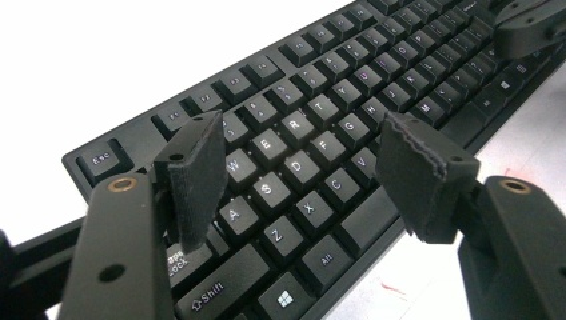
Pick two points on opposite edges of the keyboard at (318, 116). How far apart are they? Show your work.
Actual size ≈ 13.2 cm
Edge pixels: (278, 41), (389, 247)
Size in the image = √((389 − 278)² + (247 − 41)²) = 234 px
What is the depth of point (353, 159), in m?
0.15
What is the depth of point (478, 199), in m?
0.07
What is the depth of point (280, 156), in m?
0.14
